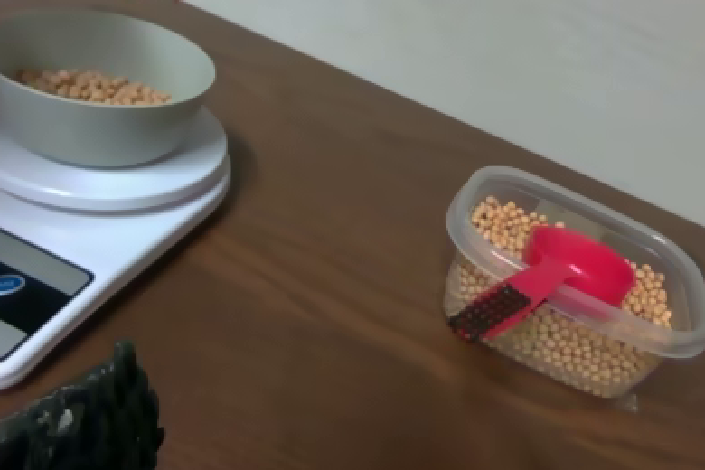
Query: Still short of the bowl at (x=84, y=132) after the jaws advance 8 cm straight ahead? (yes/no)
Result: Yes
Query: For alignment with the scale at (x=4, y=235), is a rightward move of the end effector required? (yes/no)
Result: No
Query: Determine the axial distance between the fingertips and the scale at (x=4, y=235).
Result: Looks like 16.8 cm.
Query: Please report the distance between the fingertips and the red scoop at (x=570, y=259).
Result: approx 25.0 cm
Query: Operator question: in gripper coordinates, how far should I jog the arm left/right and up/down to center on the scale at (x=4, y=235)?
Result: Aligning the claw with the scale at (x=4, y=235) in the tool frame takes 20.2 cm left and 6.8 cm down.
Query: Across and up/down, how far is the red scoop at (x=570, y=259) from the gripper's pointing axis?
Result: It's 8.0 cm right and 10.7 cm down in the gripper's frame.
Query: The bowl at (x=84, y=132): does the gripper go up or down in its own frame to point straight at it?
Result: To aim directly at the bowl at (x=84, y=132), the end effector must shift, in its own frame, down.
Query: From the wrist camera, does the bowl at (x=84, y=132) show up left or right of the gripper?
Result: My answer: left.
